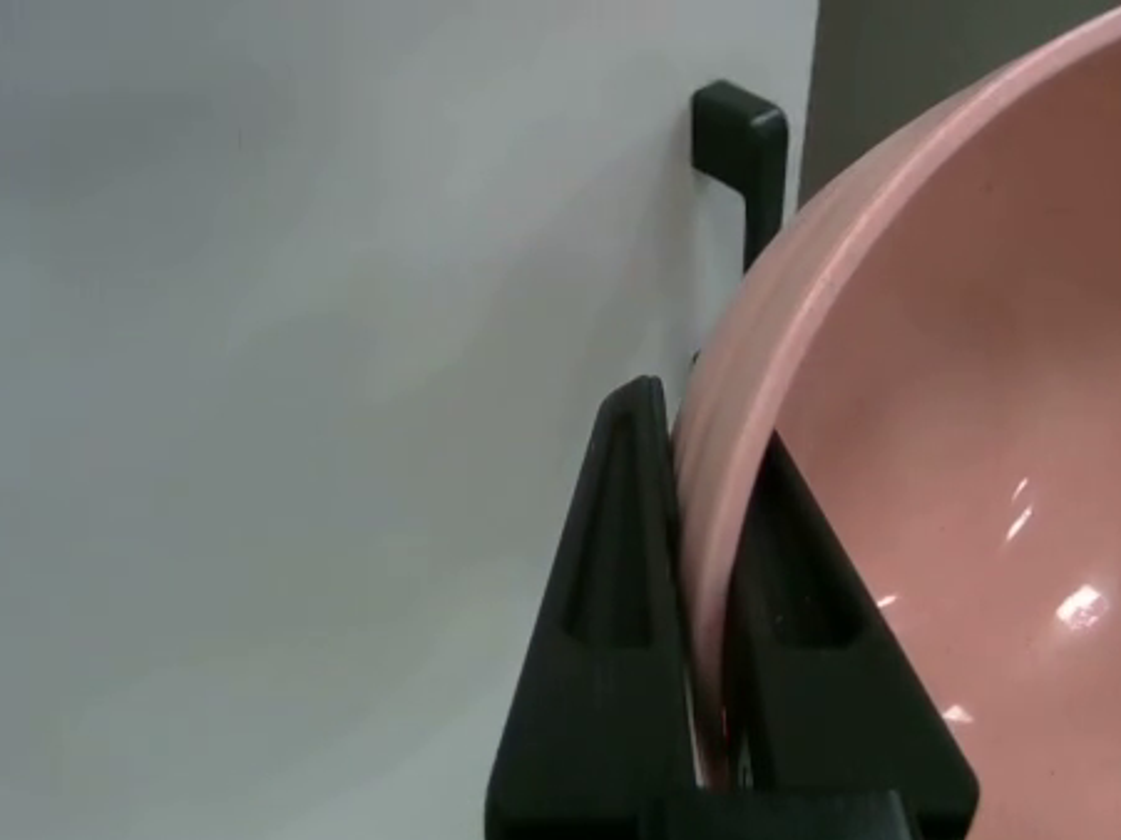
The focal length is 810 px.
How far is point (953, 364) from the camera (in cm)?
14.8
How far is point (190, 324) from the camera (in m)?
0.145
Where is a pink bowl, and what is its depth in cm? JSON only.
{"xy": [1065, 339], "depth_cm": 14.8}
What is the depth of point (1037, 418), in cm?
15.4
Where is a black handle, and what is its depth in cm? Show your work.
Location: (739, 123)
Edge pixels: (709, 175), (784, 175)
Apparent size = 784 − 709 = 75 px
Physical size ≈ 1.9 cm
Distance = focal length × physical size ÷ apparent size = 810 × 1.9 ÷ 75 = 20.5 cm
